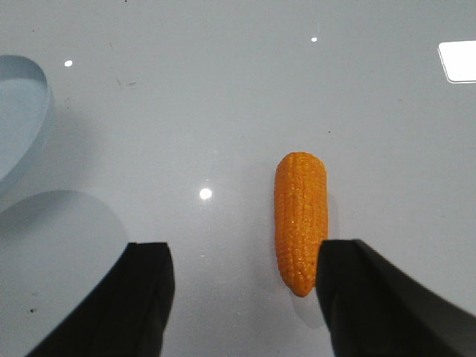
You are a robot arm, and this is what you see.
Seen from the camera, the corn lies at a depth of 33.4 centimeters.
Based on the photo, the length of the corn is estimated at 13.0 centimeters.
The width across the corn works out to 4.5 centimeters.
